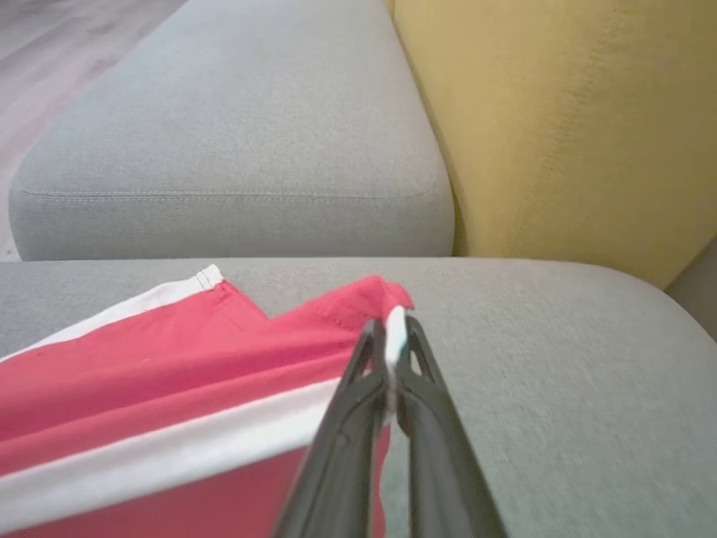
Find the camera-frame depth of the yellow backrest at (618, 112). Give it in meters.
Roughly 0.317 meters
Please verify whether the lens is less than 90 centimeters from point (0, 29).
No
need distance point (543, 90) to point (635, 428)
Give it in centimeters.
Roughly 30.9 centimeters
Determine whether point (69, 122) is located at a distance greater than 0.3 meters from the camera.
Yes
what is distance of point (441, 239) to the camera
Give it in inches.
Roughly 19.6 inches
